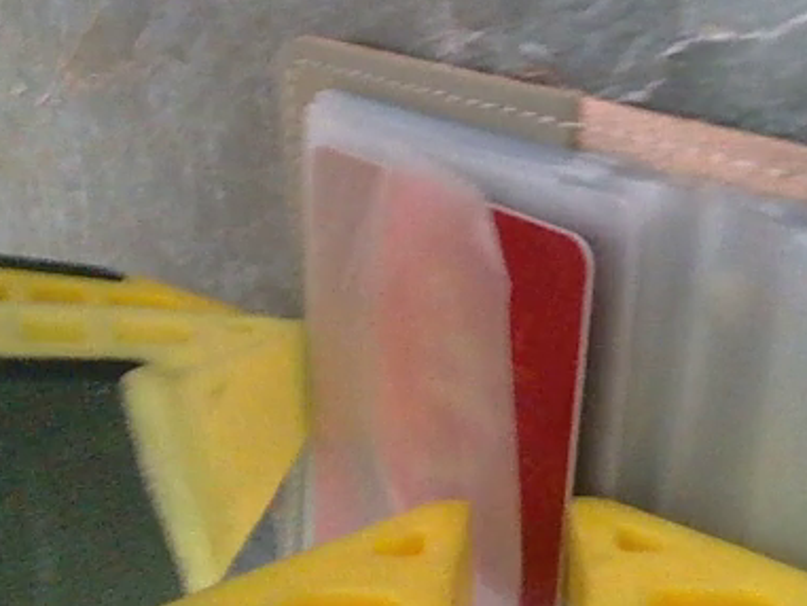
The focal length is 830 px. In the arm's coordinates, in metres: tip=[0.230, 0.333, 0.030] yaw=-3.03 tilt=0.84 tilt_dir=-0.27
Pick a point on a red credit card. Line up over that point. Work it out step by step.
Red credit card: at (547, 361)
Going straight down, the gripper lands at: (561, 517)
Gap right in the image ≈ -0.004 m
Gap up in the image ≈ 0.018 m
Image right, in the arm's axes = (cos(yaw), sin(yaw)) = (cos(-3.03), sin(-3.03)) = (-0.994, -0.111)
Image up, in the arm's axes = (-sin(yaw), cos(yaw)) = (0.111, -0.994)
Move = gap right × image right + gap up × image up = -0.004 × (-0.994, -0.111) + 0.018 × (0.111, -0.994) = (0.006, -0.017) m
New position = tip + move = (0.230, 0.333) + (0.006, -0.017) = (0.236, 0.316) m
Distance to move = √(0.006² + (-0.017)²) = 0.018 m
Lined up before the move (within 0.02 m)? 0.018 < 0.02, so yes
